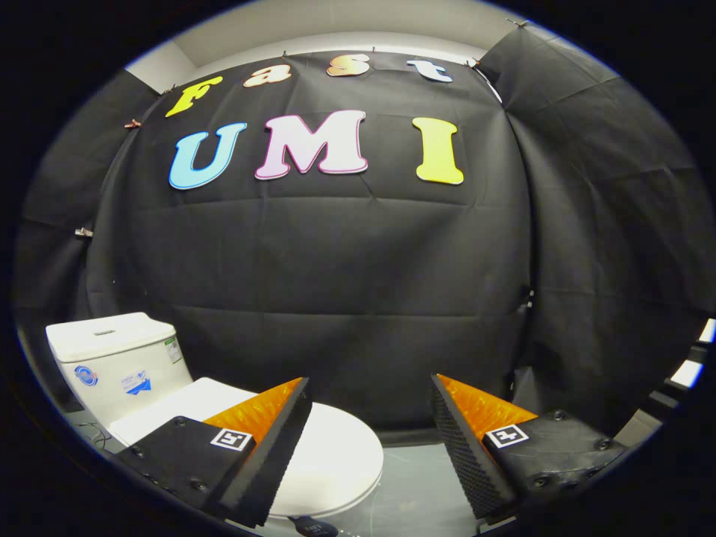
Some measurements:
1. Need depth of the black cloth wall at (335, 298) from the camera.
The camera is 0.686 m from the black cloth wall at (335, 298).
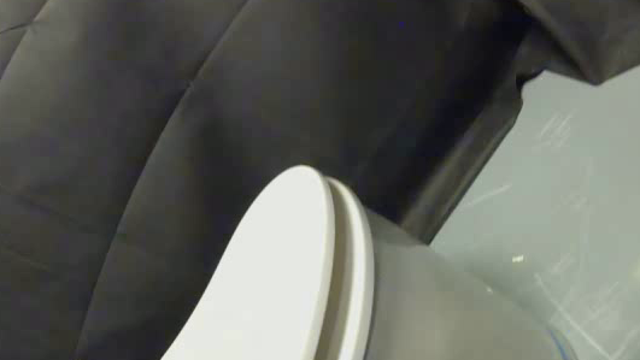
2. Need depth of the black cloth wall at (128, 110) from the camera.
The camera is 0.633 m from the black cloth wall at (128, 110).
